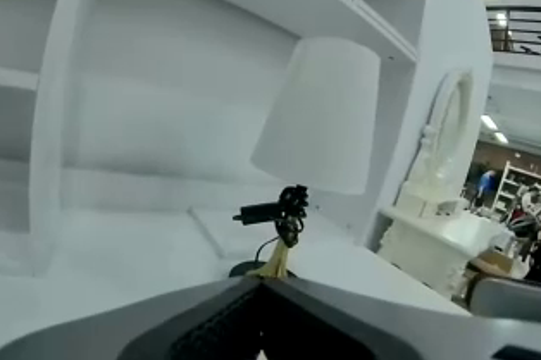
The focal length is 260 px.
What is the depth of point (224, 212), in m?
0.63
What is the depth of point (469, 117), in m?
1.56
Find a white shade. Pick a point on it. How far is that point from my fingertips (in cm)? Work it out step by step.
Where the fingertips would meet: pixel (277, 264), depth ≈ 11.0 cm
White shade: pixel (319, 130), depth ≈ 27.5 cm
Ahead = object depth - fingertip depth = 27.5 - 11.0 = 16.5 cm
Right of the fingertips ≈ 5.6 cm
Down from the fingertips ≈ -7.0 cm
Total distance = sqrt(ahead^2 + right^2 + down^2) = sqrt(16.5^2 + 5.6^2 + (-7.0)^2) = 18.8 cm
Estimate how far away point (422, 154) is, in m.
1.19
